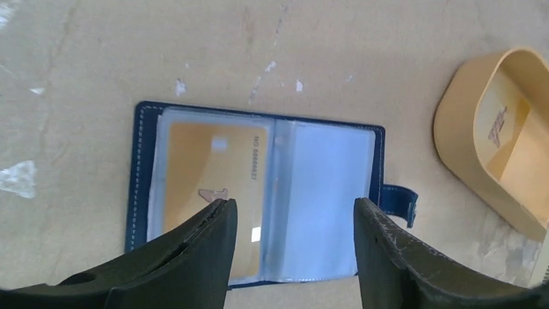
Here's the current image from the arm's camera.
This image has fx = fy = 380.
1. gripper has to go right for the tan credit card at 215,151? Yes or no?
no
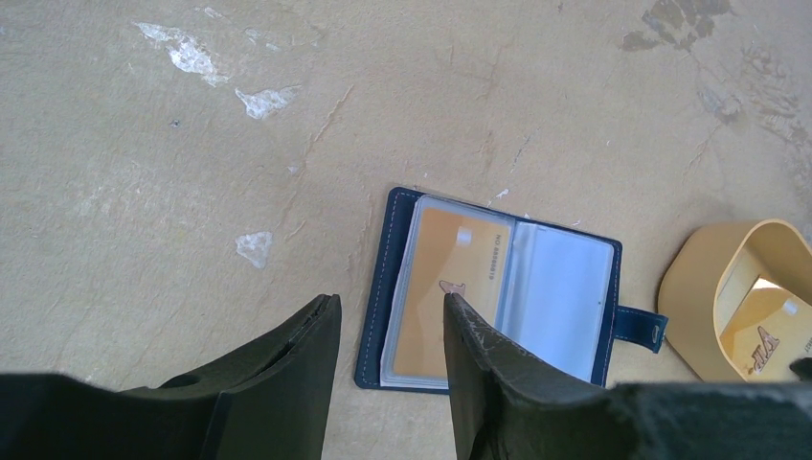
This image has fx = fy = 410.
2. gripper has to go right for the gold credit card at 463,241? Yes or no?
yes
